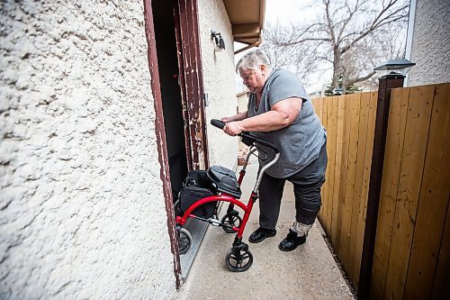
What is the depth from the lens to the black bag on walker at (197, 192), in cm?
169.9
